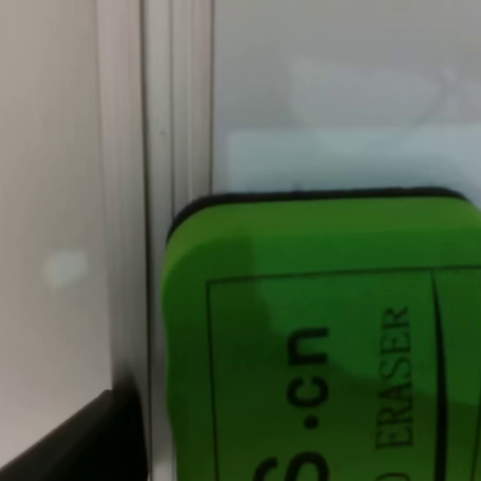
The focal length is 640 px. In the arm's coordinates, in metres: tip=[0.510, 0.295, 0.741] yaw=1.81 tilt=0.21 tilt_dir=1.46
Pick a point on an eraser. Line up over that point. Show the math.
Eraser: at (346, 349)
Going straight down, the gripper lands at: (348, 413)
Error right in the picture ≈ -0.005 m
Error up in the picture ≈ 0.028 m
Picture right, in the arm's axes = (cos(yaw), sin(yaw)) = (cos(1.81), sin(1.81)) = (-0.237, 0.972)
Picture up, in the arm's axes = (-sin(yaw), cos(yaw)) = (-0.972, -0.237)
Move = error right × picture right + error up × picture up = -0.005 × (-0.237, 0.972) + 0.028 × (-0.972, -0.237) = (-0.026, -0.011) m
Goal = tip + move = (0.510, 0.295) + (-0.026, -0.011) = (0.484, 0.284) m
Length of the move = √((-0.026)² + (-0.011)²) = 0.028 m
Lined up before moving (within 0.02 m)? 0.028 ≥ 0.02, so no
